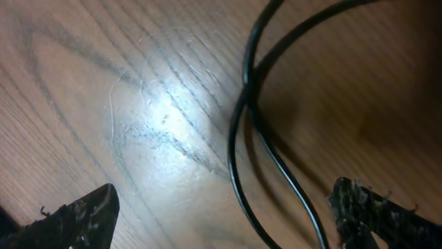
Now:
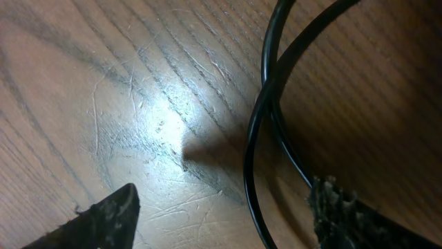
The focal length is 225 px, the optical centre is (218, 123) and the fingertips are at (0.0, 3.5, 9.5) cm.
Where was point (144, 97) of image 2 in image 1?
[152, 96]
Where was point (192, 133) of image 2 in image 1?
[190, 125]
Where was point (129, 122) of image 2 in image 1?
[139, 116]
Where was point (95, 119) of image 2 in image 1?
[112, 113]
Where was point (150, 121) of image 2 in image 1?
[156, 115]
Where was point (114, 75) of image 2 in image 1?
[128, 78]
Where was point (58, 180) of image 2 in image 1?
[80, 163]
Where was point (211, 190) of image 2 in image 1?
[205, 169]
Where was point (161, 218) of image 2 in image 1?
[165, 194]
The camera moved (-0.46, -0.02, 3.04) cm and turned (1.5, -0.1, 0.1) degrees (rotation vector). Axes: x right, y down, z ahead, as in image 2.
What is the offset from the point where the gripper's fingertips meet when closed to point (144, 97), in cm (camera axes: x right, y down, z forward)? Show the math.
Same point in image 1: (152, 96)
Lens distortion: small
Without the rotation = (152, 96) rotated by (-1.5, 0.1, -0.1) degrees = (153, 102)
Shift in x = 153 - 144 = 9 px, too small to triangulate
Depth ≈ 11.5 cm
Right of the camera = (x - centre x) · depth / focal length = (144 - 218) · 11.5 / 225 = -3.8 cm
Down from the camera = (y - centre y) · depth / focal length = (97 - 123) · 11.5 / 225 = -1.3 cm
From the fingertips = (right, down, depth) - fingertips = (-3.8, -1.3, 11.5) - (0.0, 3.5, 9.5) = (-3.8, -4.8, 2.0) cm
Between the fingers? no
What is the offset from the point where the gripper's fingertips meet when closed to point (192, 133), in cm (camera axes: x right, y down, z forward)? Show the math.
Same point in image 1: (190, 125)
Lens distortion: small
Without the rotation = (190, 125) rotated by (-1.5, 0.1, -0.1) degrees = (190, 131)
Shift in x = 190 - 192 = -2 px, too small to triangulate
Depth ≈ 11.4 cm
Right of the camera = (x - centre x) · depth / focal length = (192 - 218) · 11.4 / 225 = -1.3 cm
Down from the camera = (y - centre y) · depth / focal length = (133 - 123) · 11.4 / 225 = 0.5 cm
From the fingertips = (right, down, depth) - fingertips = (-1.3, 0.5, 11.4) - (0.0, 3.5, 9.5) = (-1.3, -3.0, 1.9) cm
Between the fingers? no
